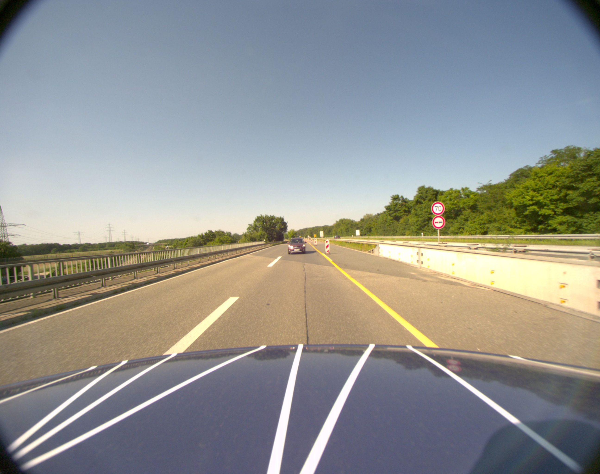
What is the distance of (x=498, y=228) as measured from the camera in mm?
26930

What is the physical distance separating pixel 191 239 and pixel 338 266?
2870 inches

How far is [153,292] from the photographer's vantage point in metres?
7.08

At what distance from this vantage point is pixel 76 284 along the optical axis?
19.4ft

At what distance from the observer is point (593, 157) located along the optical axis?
56.0 feet

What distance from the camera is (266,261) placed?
574 inches

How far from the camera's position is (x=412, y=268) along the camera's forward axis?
31.2 ft

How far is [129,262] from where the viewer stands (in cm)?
936

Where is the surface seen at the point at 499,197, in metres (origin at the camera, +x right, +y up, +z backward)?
(38.49, 8.19, -40.82)

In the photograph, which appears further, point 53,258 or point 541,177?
point 53,258

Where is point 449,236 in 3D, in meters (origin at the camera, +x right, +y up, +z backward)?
(19.46, 0.43, -27.57)

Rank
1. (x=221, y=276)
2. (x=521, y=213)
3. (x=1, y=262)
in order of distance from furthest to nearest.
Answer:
1. (x=1, y=262)
2. (x=521, y=213)
3. (x=221, y=276)

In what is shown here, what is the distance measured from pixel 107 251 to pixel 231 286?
271 ft

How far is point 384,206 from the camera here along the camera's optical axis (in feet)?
173

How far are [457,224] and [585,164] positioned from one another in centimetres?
1531

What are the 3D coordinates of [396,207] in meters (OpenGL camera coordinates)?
(23.10, 7.63, -51.12)

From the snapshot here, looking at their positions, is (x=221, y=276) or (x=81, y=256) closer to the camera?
(x=221, y=276)

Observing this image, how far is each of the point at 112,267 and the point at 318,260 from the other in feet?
33.5

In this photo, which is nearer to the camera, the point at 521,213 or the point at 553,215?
the point at 553,215

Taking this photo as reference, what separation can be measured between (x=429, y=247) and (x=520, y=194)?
19.4m

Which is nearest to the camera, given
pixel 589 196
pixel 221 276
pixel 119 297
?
pixel 119 297

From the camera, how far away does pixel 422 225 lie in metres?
38.6

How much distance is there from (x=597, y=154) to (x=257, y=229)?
54.0m
